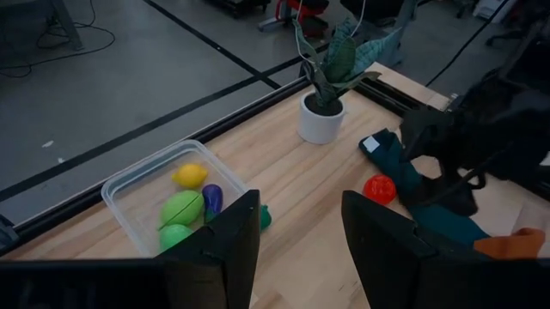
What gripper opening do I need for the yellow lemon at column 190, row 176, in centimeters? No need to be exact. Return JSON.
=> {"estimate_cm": 5}
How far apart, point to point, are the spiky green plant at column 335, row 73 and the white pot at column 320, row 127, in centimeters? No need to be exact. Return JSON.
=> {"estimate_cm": 12}
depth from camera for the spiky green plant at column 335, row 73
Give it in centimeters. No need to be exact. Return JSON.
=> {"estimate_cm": 51}
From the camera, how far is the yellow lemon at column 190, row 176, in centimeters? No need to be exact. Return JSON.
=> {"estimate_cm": 48}
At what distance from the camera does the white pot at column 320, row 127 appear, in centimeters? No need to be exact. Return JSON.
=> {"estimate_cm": 58}
